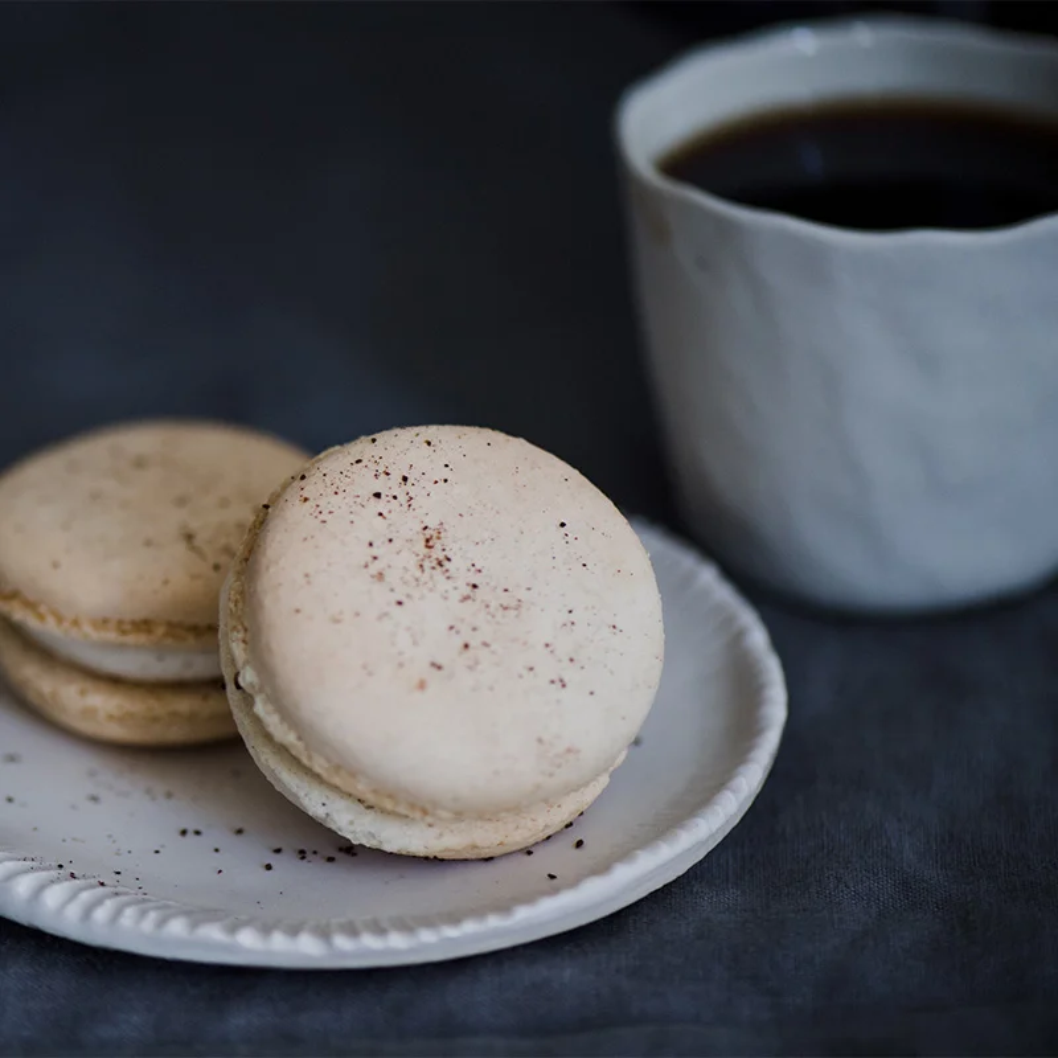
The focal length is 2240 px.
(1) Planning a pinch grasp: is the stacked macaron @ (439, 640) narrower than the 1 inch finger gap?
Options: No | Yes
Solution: No
